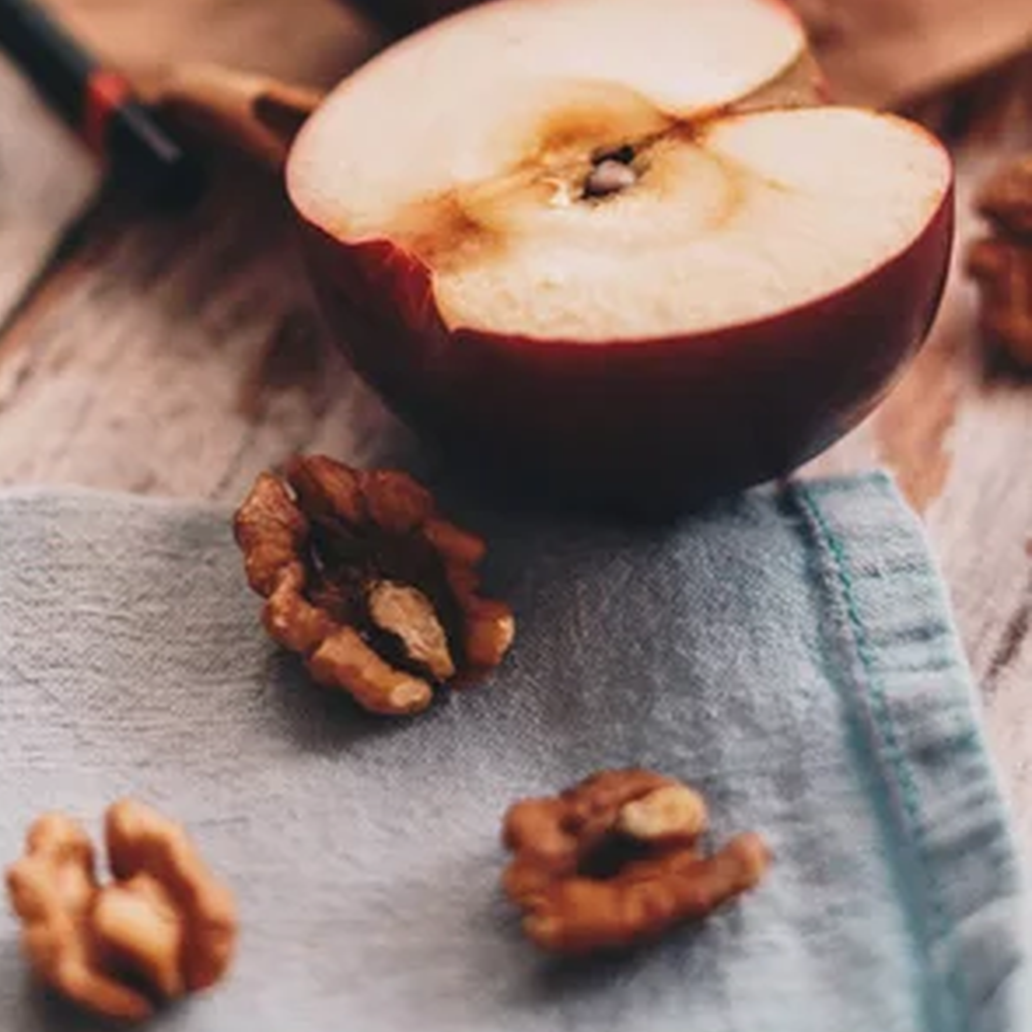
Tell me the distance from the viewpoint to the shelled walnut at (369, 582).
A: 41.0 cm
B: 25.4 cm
A: 41.0 cm
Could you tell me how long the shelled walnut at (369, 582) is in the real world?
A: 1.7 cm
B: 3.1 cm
B: 3.1 cm
